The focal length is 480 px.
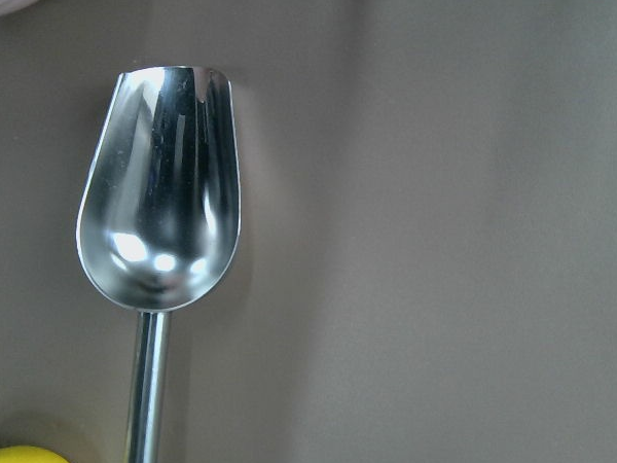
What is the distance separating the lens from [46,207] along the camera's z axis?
0.322 meters

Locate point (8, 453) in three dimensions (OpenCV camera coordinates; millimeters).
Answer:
(-202, 149, 318)

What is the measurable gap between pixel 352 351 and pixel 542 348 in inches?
4.39

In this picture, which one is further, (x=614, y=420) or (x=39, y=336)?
(x=39, y=336)

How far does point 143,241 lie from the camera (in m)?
0.286

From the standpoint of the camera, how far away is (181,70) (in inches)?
11.31

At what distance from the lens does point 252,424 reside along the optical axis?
1.027 feet

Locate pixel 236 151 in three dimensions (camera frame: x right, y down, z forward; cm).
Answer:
(-4.2, -4.6, 27.3)

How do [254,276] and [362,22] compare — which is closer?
[362,22]

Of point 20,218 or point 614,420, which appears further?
point 20,218

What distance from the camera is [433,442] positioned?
0.294 meters

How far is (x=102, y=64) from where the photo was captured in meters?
0.305

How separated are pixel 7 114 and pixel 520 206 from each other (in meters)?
0.334

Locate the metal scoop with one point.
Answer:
(166, 226)

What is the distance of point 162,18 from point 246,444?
0.279 metres

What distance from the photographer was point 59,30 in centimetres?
30.8

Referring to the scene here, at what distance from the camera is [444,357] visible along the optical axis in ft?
0.944

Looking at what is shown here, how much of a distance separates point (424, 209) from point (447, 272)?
40 millimetres
